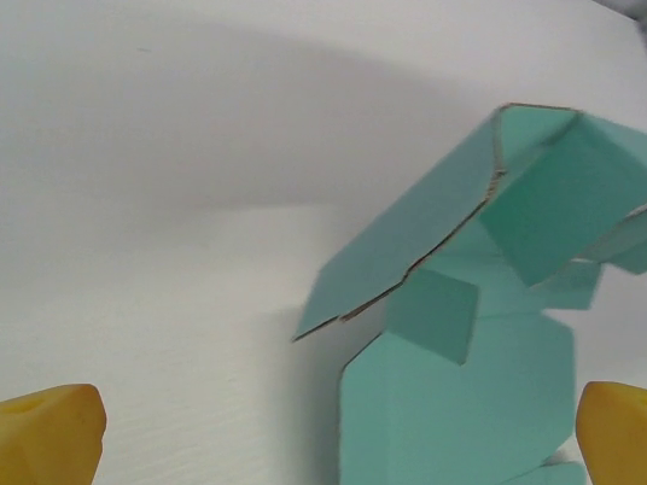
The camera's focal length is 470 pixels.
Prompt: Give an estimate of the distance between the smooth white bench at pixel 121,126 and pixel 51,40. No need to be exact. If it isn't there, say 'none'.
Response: around 5 centimetres

